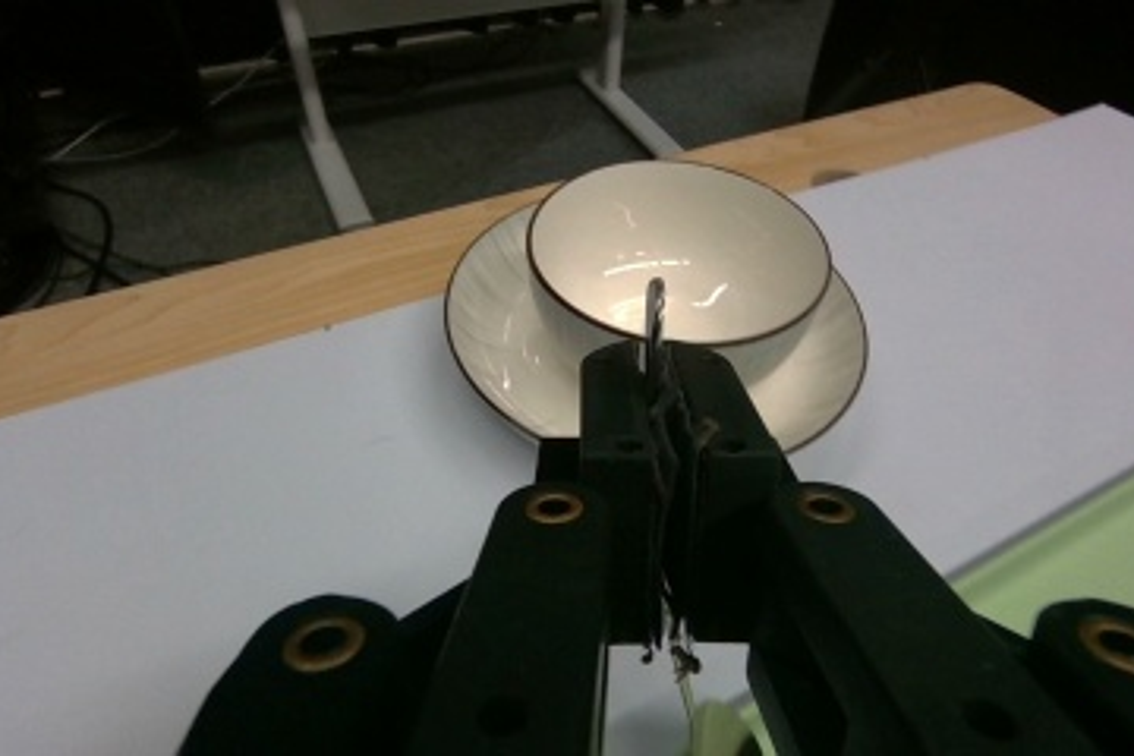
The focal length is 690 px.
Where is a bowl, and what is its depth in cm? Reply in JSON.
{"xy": [681, 222], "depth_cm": 29.9}
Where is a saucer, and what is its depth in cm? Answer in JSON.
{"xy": [518, 366], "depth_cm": 29.3}
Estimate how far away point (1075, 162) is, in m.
0.465
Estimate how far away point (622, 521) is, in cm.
8.3
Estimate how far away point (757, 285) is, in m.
0.285
